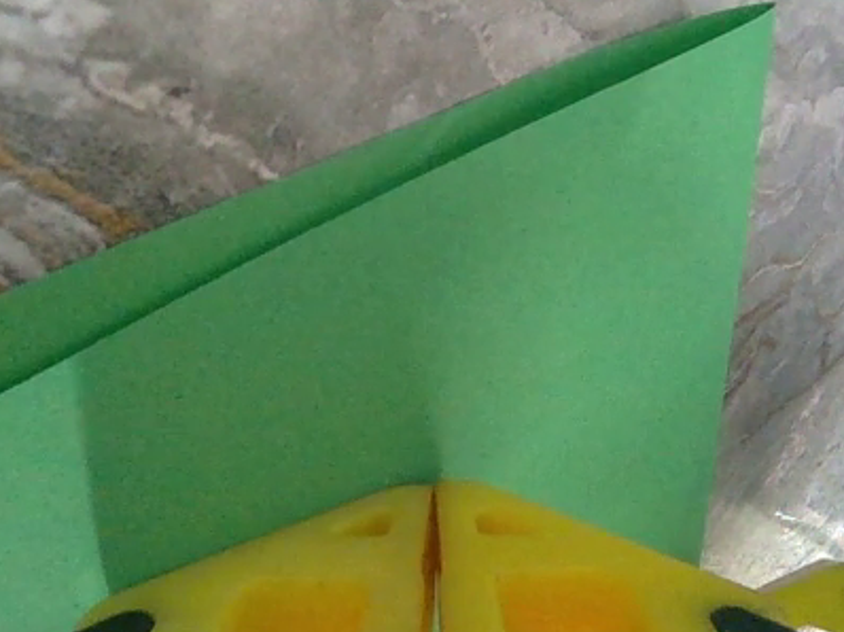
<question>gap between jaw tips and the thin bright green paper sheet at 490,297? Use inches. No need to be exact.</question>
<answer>About 1 in.</answer>
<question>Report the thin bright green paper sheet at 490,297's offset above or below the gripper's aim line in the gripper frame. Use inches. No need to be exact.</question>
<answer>Up 1 in.</answer>
